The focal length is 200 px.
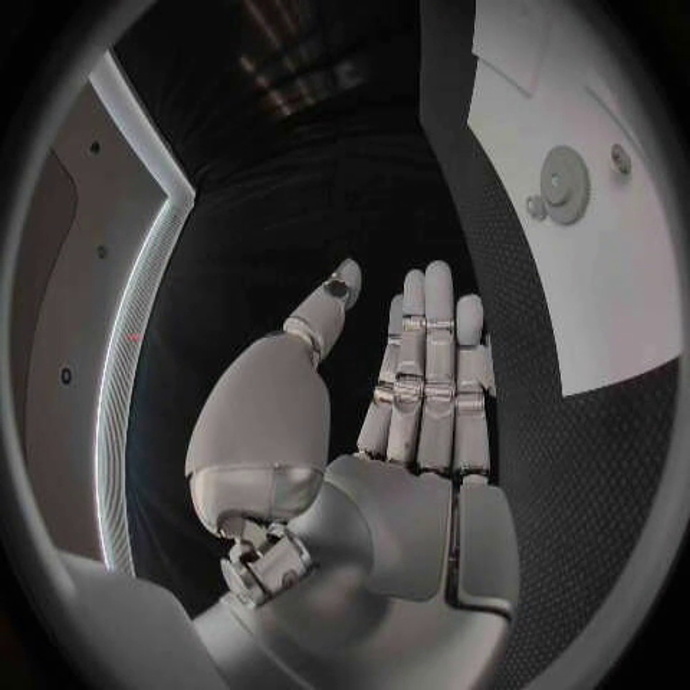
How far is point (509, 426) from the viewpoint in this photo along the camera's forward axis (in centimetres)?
22.5

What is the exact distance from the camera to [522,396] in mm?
198

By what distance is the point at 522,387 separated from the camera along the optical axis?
0.650 feet
